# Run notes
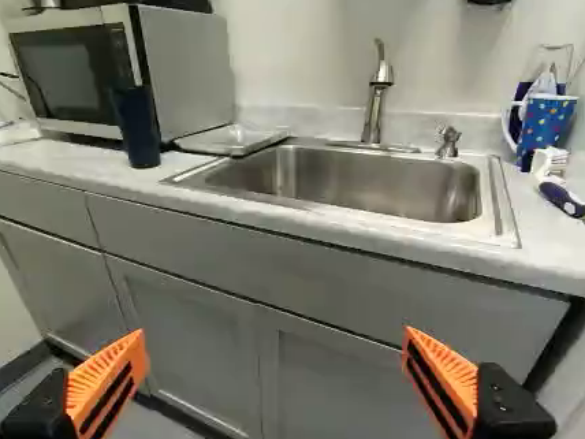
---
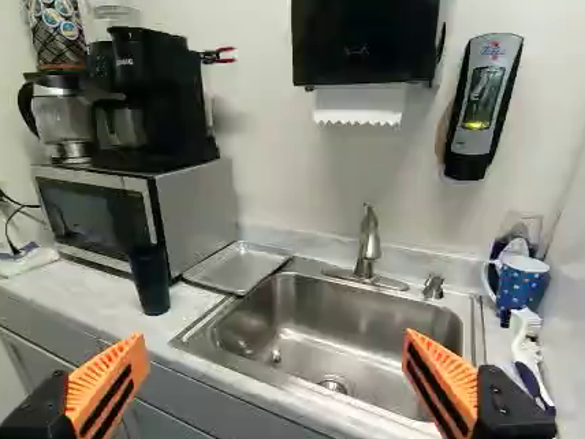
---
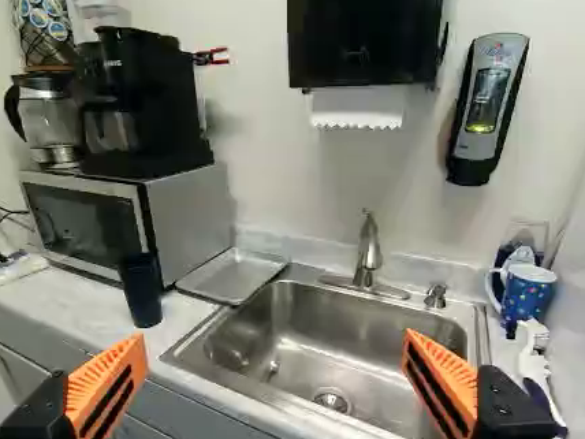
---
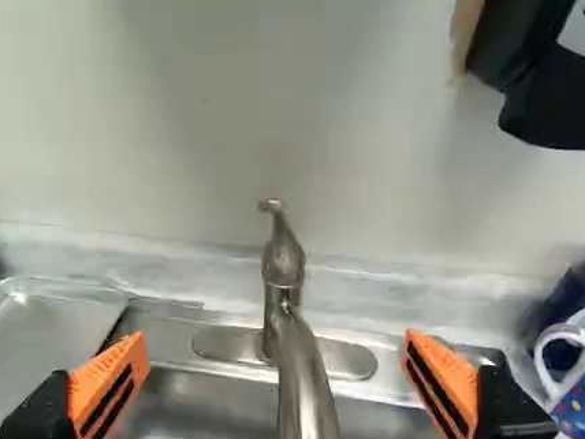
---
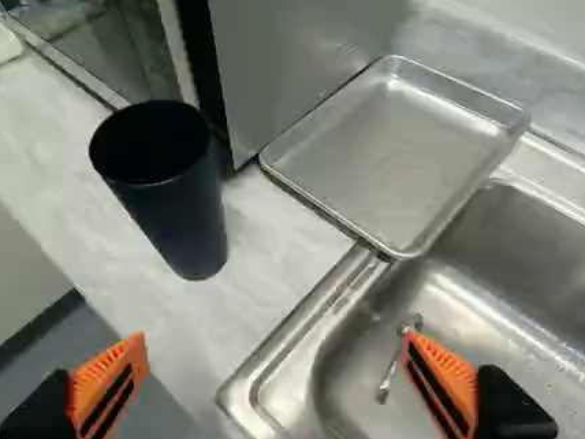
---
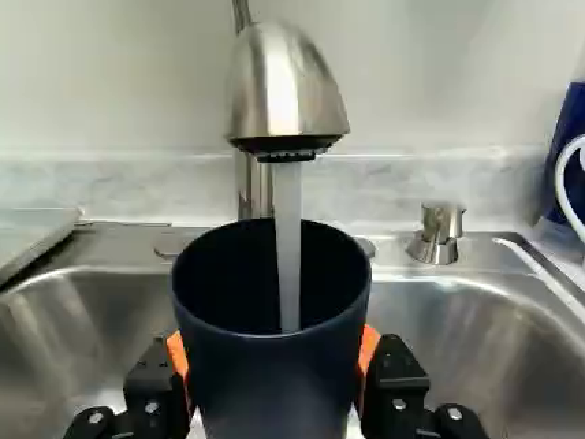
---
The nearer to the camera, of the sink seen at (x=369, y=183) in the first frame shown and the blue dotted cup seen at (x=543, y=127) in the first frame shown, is the blue dotted cup.
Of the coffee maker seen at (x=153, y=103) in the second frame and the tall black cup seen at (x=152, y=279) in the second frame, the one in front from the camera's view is the tall black cup.
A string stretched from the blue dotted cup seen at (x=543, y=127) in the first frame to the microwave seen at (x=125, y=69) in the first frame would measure 93.1 cm.
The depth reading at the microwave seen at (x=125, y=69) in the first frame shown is 80.3 cm.
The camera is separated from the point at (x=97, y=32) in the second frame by 92.1 cm.
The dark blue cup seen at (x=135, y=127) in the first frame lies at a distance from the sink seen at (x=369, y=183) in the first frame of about 59.8 cm.
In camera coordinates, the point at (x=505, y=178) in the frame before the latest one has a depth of 46.5 cm.
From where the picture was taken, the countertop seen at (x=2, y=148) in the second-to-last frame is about 46.2 cm away.
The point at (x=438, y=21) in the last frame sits 39.0 cm from the camera.
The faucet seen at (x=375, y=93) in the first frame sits 89.9 cm from the camera.
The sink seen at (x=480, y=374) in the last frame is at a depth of 32.7 cm.
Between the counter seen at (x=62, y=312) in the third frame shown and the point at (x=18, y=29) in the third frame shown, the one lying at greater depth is the point at (x=18, y=29) in the third frame shown.
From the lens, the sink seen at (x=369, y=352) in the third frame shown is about 90.8 cm away.
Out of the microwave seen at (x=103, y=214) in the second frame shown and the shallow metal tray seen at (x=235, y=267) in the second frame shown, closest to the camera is the microwave.
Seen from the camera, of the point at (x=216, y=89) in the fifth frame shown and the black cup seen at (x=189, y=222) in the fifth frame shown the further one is the point at (x=216, y=89) in the fifth frame shown.
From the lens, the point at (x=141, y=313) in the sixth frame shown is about 36.6 cm away.
